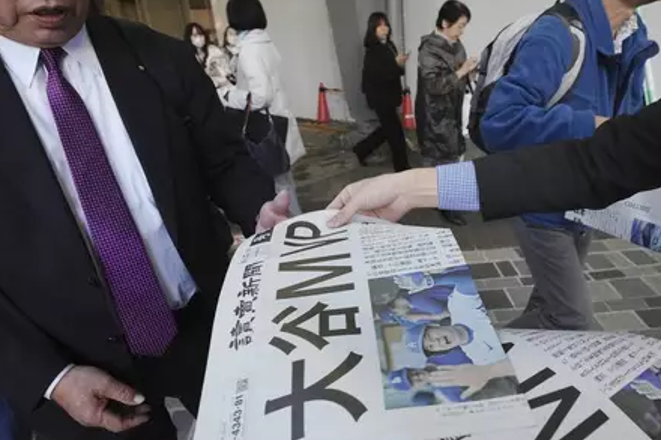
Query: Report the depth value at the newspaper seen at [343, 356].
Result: 730 mm from the camera.
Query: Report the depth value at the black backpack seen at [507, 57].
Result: 1396 mm from the camera.
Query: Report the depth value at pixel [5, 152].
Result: 957 mm from the camera.
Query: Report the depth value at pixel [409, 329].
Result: 751 mm from the camera.
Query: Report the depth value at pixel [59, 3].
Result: 966 mm from the camera.
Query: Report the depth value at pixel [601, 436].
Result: 657 mm from the camera.
